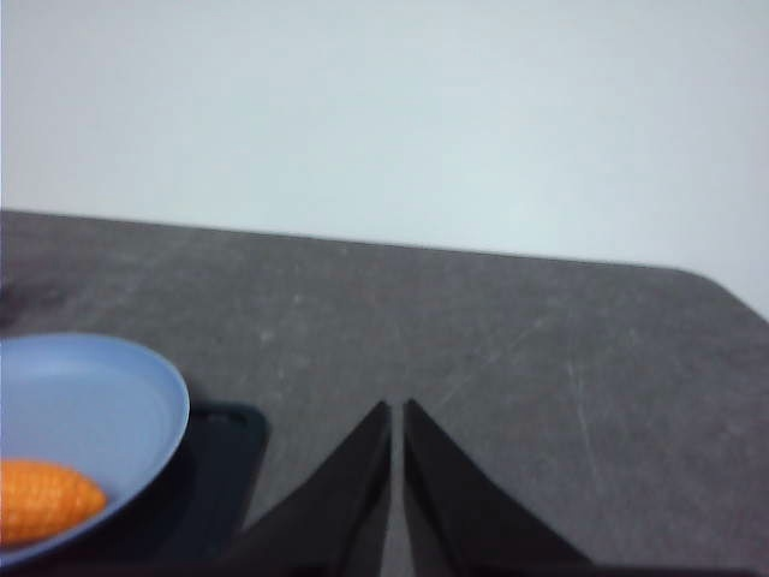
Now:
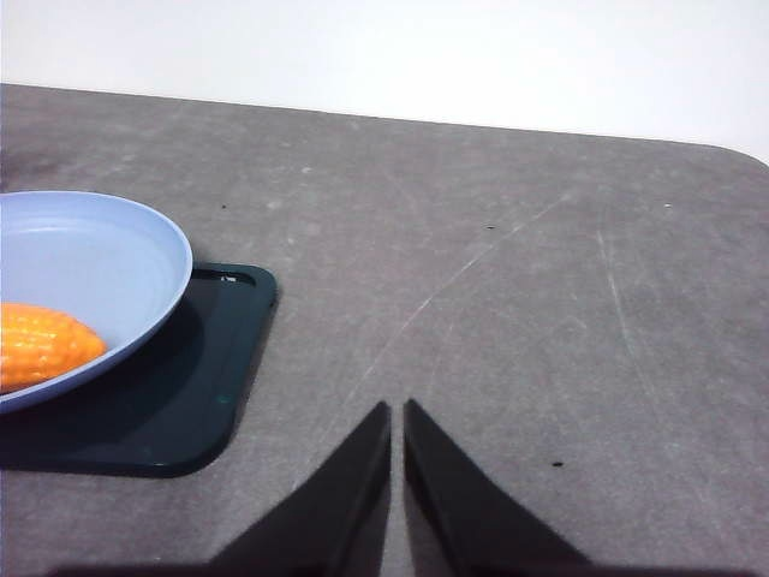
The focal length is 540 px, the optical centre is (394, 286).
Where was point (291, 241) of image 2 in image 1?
[281, 375]
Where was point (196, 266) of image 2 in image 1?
[192, 407]
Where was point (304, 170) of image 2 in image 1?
[296, 298]
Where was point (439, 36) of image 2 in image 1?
[420, 175]
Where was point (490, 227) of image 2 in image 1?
[468, 357]
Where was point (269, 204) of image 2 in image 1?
[262, 336]
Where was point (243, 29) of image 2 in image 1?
[244, 168]
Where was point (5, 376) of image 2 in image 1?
[13, 535]
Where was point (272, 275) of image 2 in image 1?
[262, 414]
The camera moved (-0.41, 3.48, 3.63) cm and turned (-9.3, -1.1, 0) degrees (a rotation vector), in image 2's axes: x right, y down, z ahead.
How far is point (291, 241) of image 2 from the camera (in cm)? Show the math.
In image 1: (281, 375)
Lens distortion: small
With the camera's turn undone = (281, 375) rotated by (9.3, 1.1, 0) degrees = (293, 286)
Shift in y = 286 - 241 = 45 px
Pixels from centre = 286 - 286 = 0 px
Depth = (focal length × move down - pixels from centre × move ahead) / shift = (540 × 3.48 - 0 × 3.63) / 45 = (1879.2 - 0) / 45 = 1879.2 / 45 = 41.8 cm
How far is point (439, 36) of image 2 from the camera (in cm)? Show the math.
In image 1: (420, 175)
Lens distortion: small
With the camera's turn undone = (420, 175) rotated by (9.3, 1.1, 0) degrees = (432, 79)
Shift in y = 79 - 36 = 43 px
Pixels from centre = 79 - 286 = -207 px
Depth = (focal length × move down - pixels from centre × move ahead) / shift = (540 × 3.48 - (-207) × 3.63) / 43 = (1879.2 - (-751.41)) / 43 = 2630.61 / 43 = 61.2 cm
